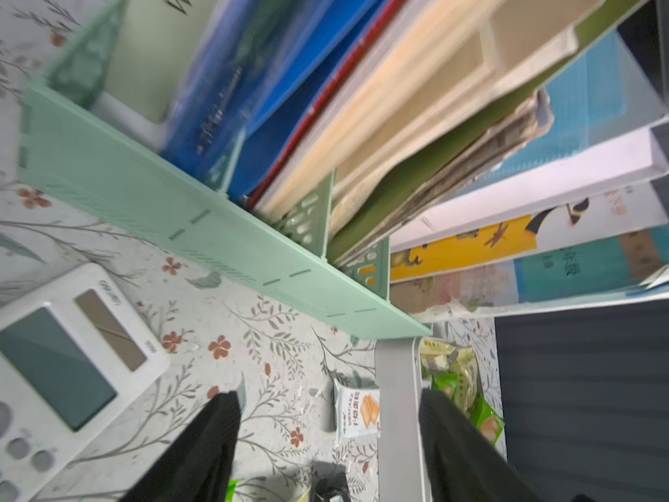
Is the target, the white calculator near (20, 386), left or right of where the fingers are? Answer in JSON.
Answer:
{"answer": "left"}
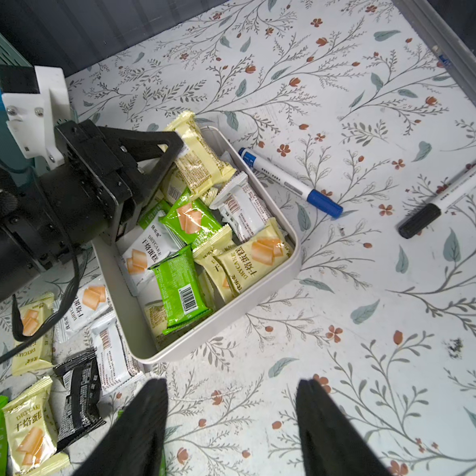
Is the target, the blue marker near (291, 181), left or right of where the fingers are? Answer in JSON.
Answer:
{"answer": "right"}
